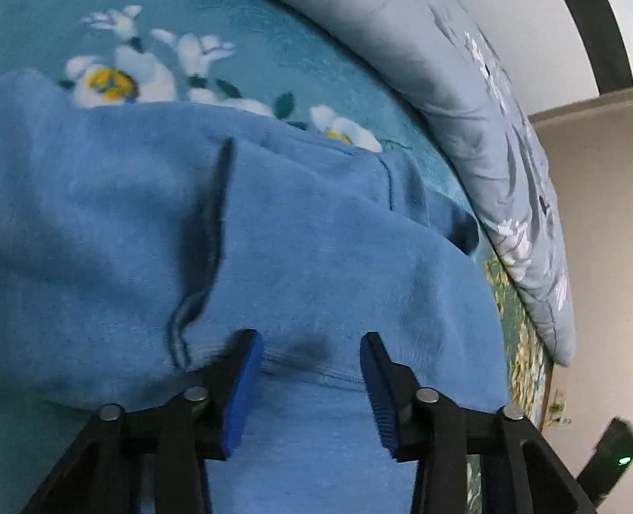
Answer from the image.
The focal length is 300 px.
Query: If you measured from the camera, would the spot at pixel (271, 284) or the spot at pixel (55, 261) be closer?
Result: spot at pixel (55, 261)
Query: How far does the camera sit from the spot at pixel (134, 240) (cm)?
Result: 9.3
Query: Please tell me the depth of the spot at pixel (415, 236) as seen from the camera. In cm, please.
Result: 16.8
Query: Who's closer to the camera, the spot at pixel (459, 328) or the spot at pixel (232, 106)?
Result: spot at pixel (232, 106)
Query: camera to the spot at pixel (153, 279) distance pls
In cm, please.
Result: 9.6
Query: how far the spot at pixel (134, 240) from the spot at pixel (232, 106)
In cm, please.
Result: 8.3
